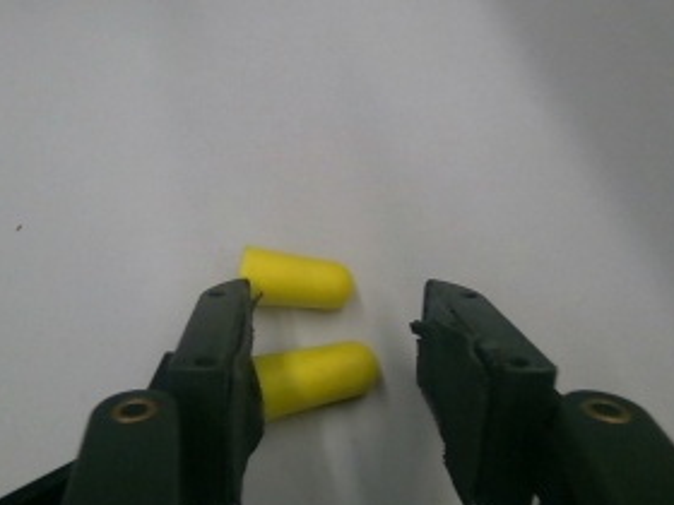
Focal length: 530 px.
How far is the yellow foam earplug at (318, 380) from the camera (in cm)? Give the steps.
Real span ≈ 1.1 cm
Endpoints: (312, 349), (324, 403)
Span in pixels = √((324 - 312)² + (403 - 349)²) = 55 px
Distance = focal length × real span / span in pixels = 530 × 1.1 / 55 = 10.6 cm
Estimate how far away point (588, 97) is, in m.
0.153
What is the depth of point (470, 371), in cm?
7.4
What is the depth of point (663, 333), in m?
0.118
